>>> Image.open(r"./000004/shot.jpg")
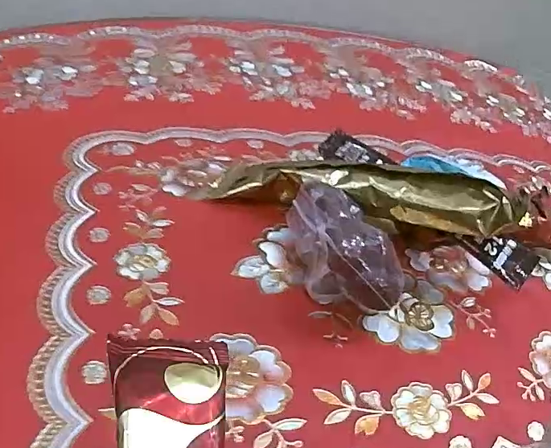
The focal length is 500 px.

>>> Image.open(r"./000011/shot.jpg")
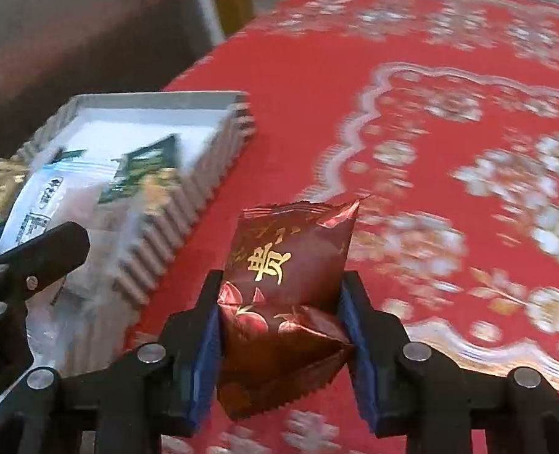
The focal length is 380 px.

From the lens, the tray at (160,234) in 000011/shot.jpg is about 8.7 in away.
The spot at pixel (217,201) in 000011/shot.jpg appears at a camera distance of 10.5 in.
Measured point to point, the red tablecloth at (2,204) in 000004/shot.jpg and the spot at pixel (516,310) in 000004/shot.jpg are 12.5 in apart.
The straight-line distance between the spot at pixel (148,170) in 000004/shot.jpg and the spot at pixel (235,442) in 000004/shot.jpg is 7.6 in.
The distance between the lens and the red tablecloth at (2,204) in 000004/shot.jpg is 10.6 in.
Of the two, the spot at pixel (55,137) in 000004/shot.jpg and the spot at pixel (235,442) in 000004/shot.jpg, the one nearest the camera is the spot at pixel (235,442) in 000004/shot.jpg.
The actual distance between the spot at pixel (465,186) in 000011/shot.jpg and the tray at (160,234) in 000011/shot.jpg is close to 7.8 in.
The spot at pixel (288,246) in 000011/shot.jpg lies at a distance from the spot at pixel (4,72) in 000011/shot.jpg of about 20.4 in.
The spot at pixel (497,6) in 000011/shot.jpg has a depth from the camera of 16.3 in.
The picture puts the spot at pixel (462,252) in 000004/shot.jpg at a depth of 12.1 in.
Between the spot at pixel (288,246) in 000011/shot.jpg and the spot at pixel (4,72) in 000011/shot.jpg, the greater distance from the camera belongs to the spot at pixel (4,72) in 000011/shot.jpg.
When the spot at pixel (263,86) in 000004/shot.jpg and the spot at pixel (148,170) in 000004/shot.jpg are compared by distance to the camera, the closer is the spot at pixel (148,170) in 000004/shot.jpg.
